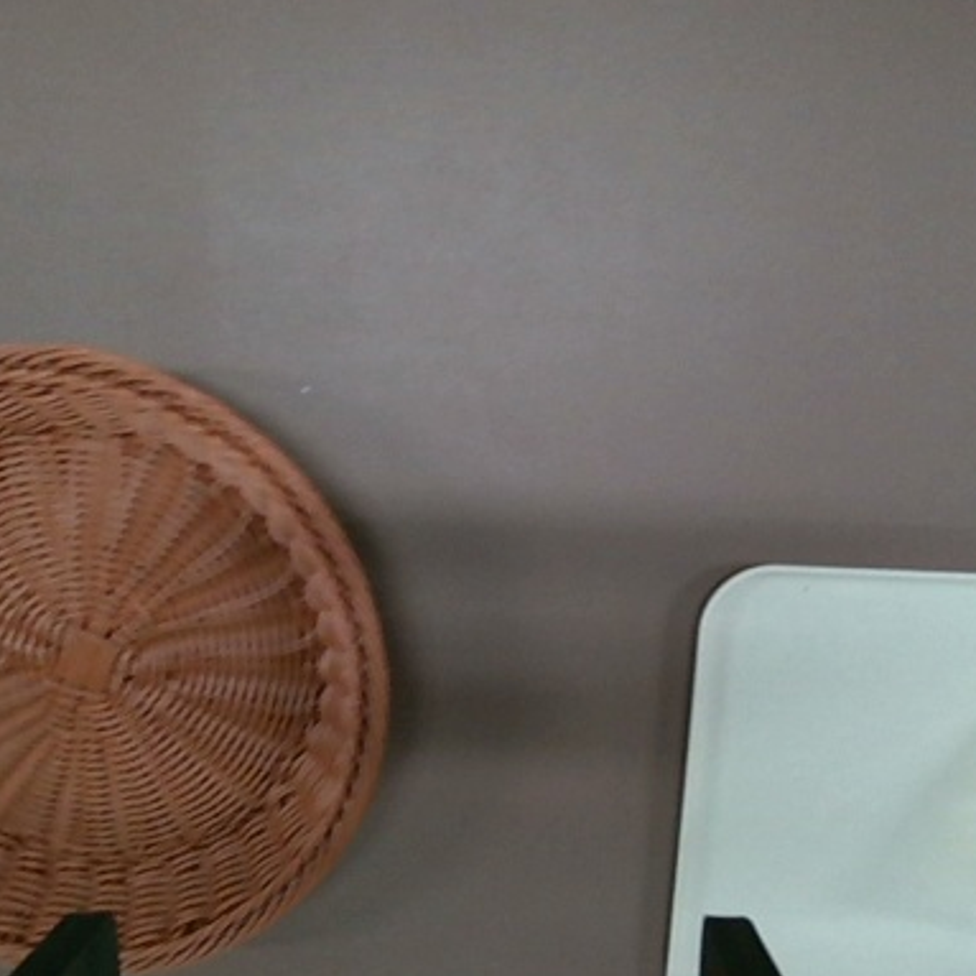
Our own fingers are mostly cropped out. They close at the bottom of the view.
(1) For alignment with the basket @ x=52, y=651, what lateral step should the arm take?
Solution: 19.9cm to the left
(2) Tell me the sideways offset of the tray @ x=814, y=801 relative to the end effector.
Solution: 17.9cm to the right
(3) How far must you still advance to be level with the tray @ x=814, y=801?
Solution: 32.9cm
(4) How much farther forward along the gripper's axis is the basket @ x=52, y=651 than the fingertips?
Solution: 31.6cm
